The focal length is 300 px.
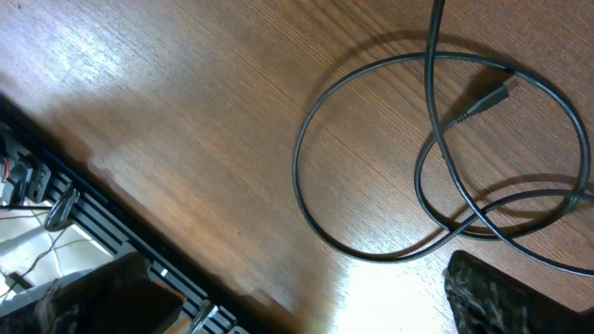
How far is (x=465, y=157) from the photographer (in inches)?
10.65

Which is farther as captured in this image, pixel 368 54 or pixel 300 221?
pixel 300 221

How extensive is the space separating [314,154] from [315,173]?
0.02 m

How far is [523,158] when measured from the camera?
258 millimetres

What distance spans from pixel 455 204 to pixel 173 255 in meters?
0.34

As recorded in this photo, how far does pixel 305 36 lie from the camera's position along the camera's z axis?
27.7cm

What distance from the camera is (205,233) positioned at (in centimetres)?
37.4

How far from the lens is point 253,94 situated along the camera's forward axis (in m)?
0.31

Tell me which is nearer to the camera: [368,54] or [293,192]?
[368,54]

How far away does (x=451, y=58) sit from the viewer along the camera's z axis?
25.2 cm

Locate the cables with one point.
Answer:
(297, 167)

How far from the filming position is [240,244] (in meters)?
0.36

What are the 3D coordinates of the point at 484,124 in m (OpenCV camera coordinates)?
(0.165, -0.036, 0.259)

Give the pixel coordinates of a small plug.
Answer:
[484, 104]

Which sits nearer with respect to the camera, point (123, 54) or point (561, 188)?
point (561, 188)

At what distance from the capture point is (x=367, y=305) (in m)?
0.34

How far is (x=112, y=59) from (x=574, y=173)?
46.8cm

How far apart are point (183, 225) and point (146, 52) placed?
20.8 cm

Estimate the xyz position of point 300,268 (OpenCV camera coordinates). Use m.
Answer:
(0.007, 0.120, 0.352)
